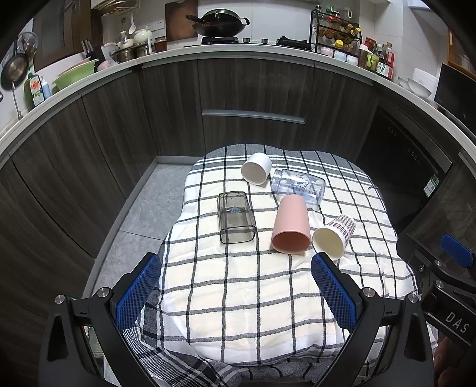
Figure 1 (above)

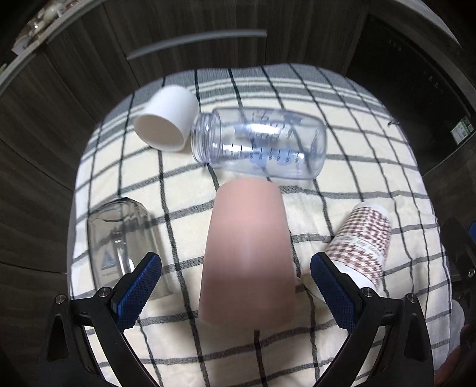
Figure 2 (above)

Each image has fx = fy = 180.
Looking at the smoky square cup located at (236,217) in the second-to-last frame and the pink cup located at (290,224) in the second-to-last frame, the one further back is the smoky square cup.
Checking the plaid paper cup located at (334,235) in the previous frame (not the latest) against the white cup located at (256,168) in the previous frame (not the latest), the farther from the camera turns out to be the white cup.
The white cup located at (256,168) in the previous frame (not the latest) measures 6.6 centimetres across.
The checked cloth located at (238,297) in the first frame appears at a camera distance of 28.7 centimetres.
